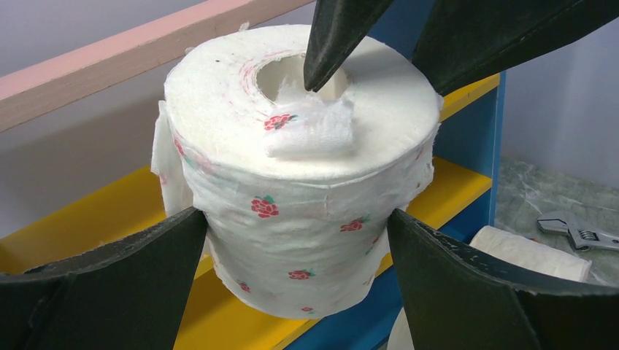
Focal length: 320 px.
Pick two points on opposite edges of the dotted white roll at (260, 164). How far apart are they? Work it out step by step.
Real size ≈ 10.6 cm
Endpoints: (154, 143), (415, 195)
Apparent size = √((415 - 154)² + (195 - 143)²) = 266 px
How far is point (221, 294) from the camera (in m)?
0.351
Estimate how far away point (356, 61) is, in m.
0.132
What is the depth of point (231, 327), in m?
0.317
